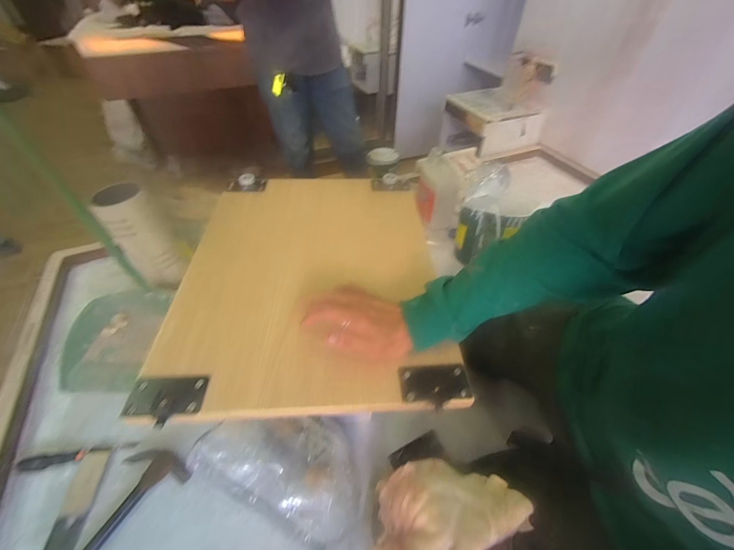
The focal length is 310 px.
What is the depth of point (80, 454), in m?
0.615
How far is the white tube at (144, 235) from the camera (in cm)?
82.8
